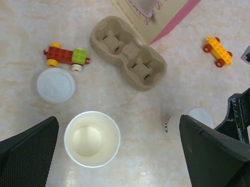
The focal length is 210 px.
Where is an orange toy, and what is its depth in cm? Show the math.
Pixel: (216, 51)
Edge pixels: (205, 38), (229, 65)
Size in the image = sqrt((229 - 205)^2 + (65 - 38)^2) = 36 px
Physical size: about 11.7 cm
Distance = focal length * physical size / size in the image = 210 * 11.7 / 36 = 68.2 cm
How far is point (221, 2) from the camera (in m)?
0.78
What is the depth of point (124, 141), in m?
0.56
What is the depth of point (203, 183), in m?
0.11
